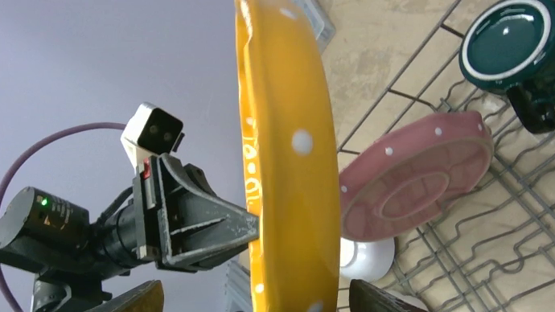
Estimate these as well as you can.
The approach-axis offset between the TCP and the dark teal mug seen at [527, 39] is two hundred seventeen millimetres.
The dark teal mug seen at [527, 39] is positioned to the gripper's right.
